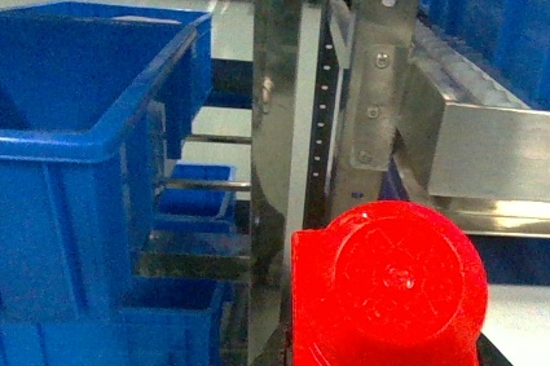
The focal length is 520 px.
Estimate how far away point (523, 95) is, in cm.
41.2
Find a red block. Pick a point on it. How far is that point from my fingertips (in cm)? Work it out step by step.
Where the fingertips would meet: pixel (375, 340), depth ≈ 10.1 cm
Red block: pixel (388, 309), depth ≈ 7.4 cm
Forward = object depth - fingertip depth = 7.4 - 10.1 = -2.7 cm
Right of the fingertips ≈ -0.1 cm
Down from the fingertips ≈ -1.1 cm
Straight-line distance = sqrt(forward^2 + right^2 + down^2) = sqrt((-2.7)^2 + (-0.1)^2 + (-1.1)^2) = 2.9 cm
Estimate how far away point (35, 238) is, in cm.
37.4
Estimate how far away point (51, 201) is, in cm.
35.6
